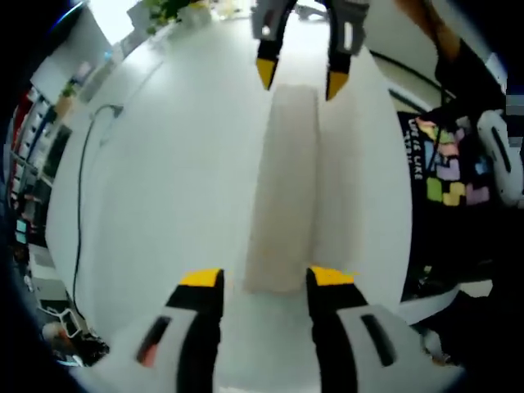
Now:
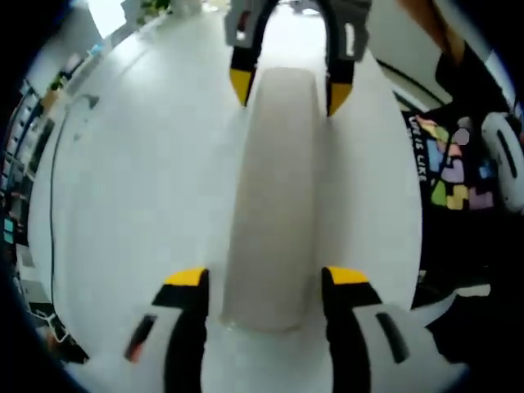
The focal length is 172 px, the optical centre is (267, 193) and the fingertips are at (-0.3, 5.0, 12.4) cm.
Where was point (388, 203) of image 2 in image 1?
[382, 201]
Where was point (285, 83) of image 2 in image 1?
[294, 98]
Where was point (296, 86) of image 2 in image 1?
[303, 98]
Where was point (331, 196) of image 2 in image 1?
[334, 194]
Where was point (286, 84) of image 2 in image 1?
[296, 100]
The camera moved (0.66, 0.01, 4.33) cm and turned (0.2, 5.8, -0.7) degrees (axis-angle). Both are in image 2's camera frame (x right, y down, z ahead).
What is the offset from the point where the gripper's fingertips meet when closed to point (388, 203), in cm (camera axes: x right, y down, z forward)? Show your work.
Same point in image 1: (382, 201)
Lens distortion: too large to triangulate
Depth ≈ 13.3 cm
Right of the camera ≈ 11.5 cm
Down from the camera ≈ 1.0 cm
From the fingertips = (right, down, depth) - fingertips = (11.5, 1.0, 13.3) - (-0.3, 5.0, 12.4) = (11.8, -4.0, 0.9) cm
Would closing now pinch that exact spot? no
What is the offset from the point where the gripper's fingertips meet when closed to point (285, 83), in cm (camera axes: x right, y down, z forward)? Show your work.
Same point in image 1: (294, 98)
Lens distortion: too large to triangulate
Depth ≈ 13.2 cm
Right of the camera ≈ 1.6 cm
Down from the camera ≈ -10.0 cm
From the fingertips = (right, down, depth) - fingertips = (1.6, -10.0, 13.2) - (-0.3, 5.0, 12.4) = (1.9, -15.0, 0.8) cm
Would closing now pinch that exact spot? no
